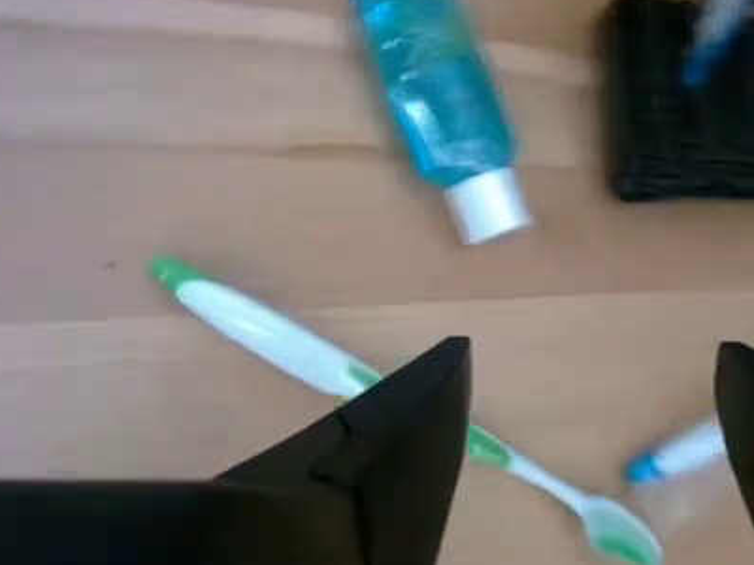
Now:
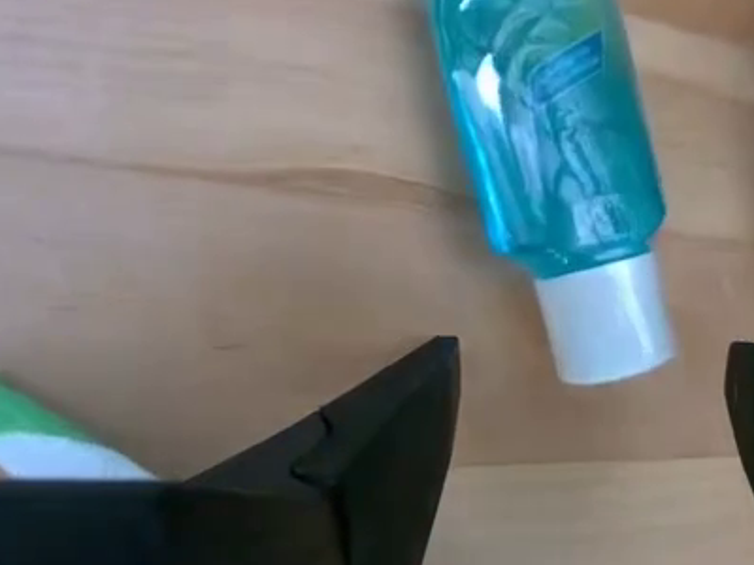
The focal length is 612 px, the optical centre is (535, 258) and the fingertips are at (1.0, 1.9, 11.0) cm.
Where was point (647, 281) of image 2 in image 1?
[506, 182]
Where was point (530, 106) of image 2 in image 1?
[432, 96]
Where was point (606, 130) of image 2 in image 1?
[473, 104]
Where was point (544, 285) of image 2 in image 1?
[449, 192]
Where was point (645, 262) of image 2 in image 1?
[505, 172]
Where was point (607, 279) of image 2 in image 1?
[483, 182]
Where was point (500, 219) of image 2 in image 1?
[422, 156]
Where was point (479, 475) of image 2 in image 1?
[425, 305]
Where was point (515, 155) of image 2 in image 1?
[427, 123]
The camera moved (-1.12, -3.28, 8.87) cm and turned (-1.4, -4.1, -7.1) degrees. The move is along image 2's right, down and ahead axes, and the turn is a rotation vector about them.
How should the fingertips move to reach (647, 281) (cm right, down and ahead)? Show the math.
In image 1: (506, 182)
Lens distortion: small
Without the rotation = (506, 182) rotated by (1.4, 4.1, 7.1) degrees = (560, 167)
Parallax in y = 167 - 281 = -114 px
Pixels from centre = 167 - 258 = -91 px
Depth = (focal length · move down - pixels from centre · move ahead) / parallax = (612 · (-3.28) - (-91) · 8.87) / (-114) = (-2007.36 - (-807.17)) / (-114) = -1200.19 / (-114) = 10.5 cm
Right of the camera = (x - centre x) · depth / focal length = (647 - 535) · 10.5 / 612 = 1.9 cm
Down from the camera = (y - centre y) · depth / focal length = (281 - 258) · 10.5 / 612 = 0.4 cm
Offset = (right, down, depth) - fingertips = (1.9, 0.4, 10.5) - (1.0, 1.9, 11.0) = (0.9, -1.5, -0.5) cm
Is that point where the fingertips would close? maybe
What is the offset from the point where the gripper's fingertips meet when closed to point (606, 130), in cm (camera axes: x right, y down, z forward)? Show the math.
In image 1: (473, 104)
Lens distortion: small
Without the rotation = (473, 104) rotated by (1.4, 4.1, 7.1) degrees = (537, 85)
Parallax in x = 537 - 606 = -69 px
Pixels from centre = 537 - 535 = 2 px
Depth = (focal length · move right - pixels from centre · move ahead) / parallax = (612 · (-1.12) - 2 · 8.87) / (-69) = (-685.44 - 17.74) / (-69) = -703.18 / (-69) = 10.2 cm
Right of the camera = (x - centre x) · depth / focal length = (606 - 535) · 10.2 / 612 = 1.2 cm
Down from the camera = (y - centre y) · depth / focal length = (130 - 258) · 10.2 / 612 = -2.1 cm
Offset = (right, down, depth) - fingertips = (1.2, -2.1, 10.2) - (1.0, 1.9, 11.0) = (0.2, -4.0, -0.8) cm
Is that point where the fingertips would close? no
